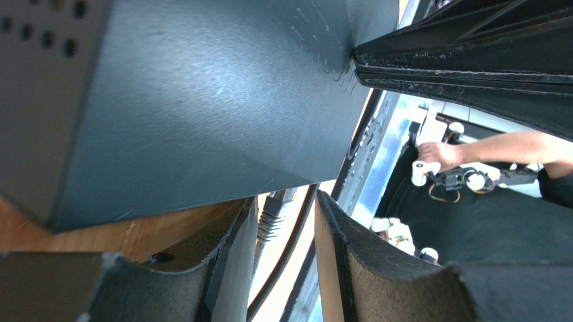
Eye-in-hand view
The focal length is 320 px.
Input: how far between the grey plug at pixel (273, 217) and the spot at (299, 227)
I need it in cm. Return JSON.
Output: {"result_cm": 6.9}
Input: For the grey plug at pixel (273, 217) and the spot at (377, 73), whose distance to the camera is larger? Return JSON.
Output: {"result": "grey plug at pixel (273, 217)"}
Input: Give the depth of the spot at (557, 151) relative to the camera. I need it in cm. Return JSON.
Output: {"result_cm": 83.5}
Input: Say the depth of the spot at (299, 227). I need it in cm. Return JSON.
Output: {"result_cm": 21.5}
